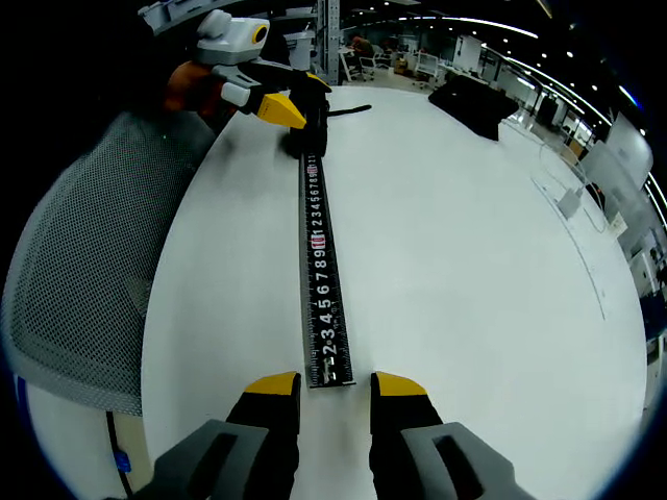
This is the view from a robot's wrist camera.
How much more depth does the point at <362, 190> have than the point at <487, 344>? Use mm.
79 mm.
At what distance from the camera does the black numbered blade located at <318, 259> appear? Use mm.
159 mm.
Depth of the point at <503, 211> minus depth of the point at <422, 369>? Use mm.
83 mm.
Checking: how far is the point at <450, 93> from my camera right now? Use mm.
392 mm.
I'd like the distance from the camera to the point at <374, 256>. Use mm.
175 mm.
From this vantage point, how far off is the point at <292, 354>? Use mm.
136 mm.
